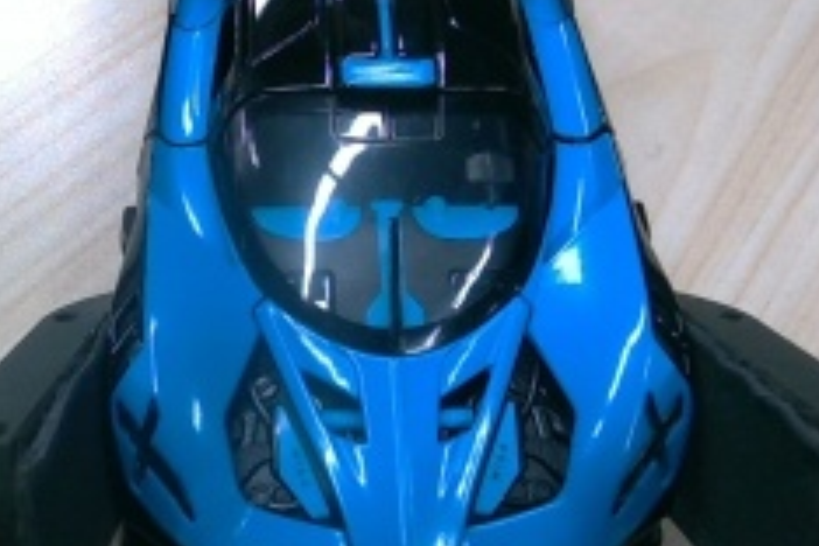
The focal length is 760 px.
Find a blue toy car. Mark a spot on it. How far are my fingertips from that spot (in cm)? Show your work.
Where the fingertips would meet: pixel (376, 344), depth ~ 11.4 cm
Blue toy car: pixel (400, 400), depth ~ 7.6 cm
Ahead = object depth - fingertip depth = 7.6 - 11.4 = -3.8 cm
Right of the fingertips ~ -0.1 cm
Down from the fingertips ~ 0.3 cm
Straight-line distance = sqrt(ahead**2 + right**2 + down**2) = sqrt((-3.8)**2 + (-0.1)**2 + 0.3**2) = 3.8 cm
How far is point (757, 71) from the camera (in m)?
0.14
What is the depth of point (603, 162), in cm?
8.7
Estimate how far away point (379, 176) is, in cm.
8.2
